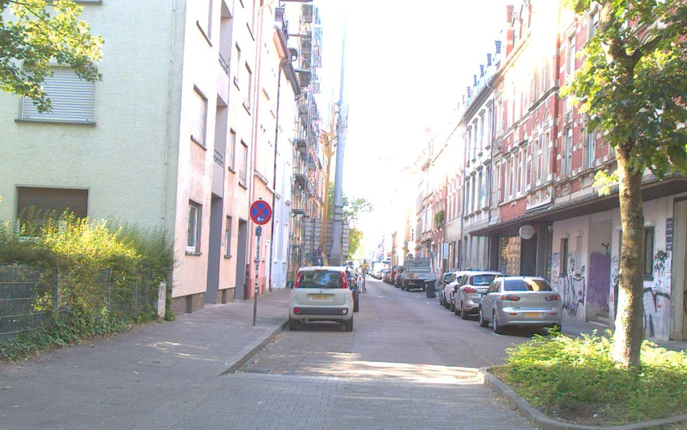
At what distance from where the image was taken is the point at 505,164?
43.4 meters

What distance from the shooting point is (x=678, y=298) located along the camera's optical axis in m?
19.8

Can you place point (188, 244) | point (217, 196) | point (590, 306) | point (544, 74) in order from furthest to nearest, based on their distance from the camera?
point (544, 74) → point (590, 306) → point (217, 196) → point (188, 244)

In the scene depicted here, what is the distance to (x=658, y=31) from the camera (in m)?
10.9

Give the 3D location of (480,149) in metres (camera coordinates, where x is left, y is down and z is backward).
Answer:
(-8.84, -4.02, -52.48)

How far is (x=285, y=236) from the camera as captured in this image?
1844 inches

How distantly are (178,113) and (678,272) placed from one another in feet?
41.2

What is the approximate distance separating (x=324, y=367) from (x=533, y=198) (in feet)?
81.2

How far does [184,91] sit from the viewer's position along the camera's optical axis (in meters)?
19.2

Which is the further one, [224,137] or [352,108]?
[352,108]

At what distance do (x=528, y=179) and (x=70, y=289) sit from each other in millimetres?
28174

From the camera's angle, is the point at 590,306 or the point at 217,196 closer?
the point at 217,196

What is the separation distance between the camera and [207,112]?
73.4 feet

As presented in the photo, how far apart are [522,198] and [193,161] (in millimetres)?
21640

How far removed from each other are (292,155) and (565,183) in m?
21.6

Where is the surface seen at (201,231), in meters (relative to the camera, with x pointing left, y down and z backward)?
(3.89, 0.44, -22.14)

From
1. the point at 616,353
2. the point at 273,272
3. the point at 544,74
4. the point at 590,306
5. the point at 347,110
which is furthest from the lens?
the point at 347,110

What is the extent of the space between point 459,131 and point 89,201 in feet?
157

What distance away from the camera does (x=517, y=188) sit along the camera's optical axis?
133ft

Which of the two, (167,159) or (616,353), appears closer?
(616,353)

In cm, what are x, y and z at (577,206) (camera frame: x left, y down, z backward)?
(-717, -24, -2499)

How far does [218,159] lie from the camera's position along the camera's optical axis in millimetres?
25767

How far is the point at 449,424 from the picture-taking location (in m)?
7.75
